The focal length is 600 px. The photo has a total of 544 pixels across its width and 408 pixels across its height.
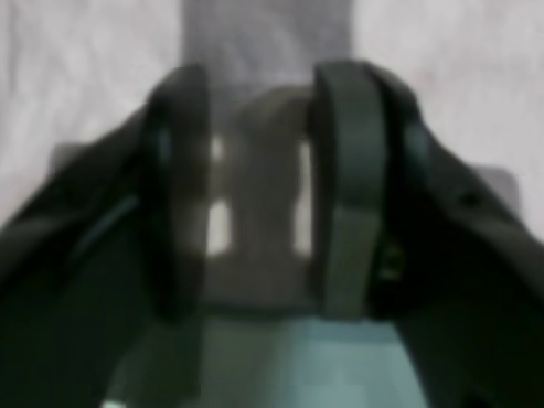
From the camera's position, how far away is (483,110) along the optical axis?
0.123 metres

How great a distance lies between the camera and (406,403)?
13.3cm

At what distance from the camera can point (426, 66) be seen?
0.411ft

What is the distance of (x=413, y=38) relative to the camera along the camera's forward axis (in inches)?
4.95
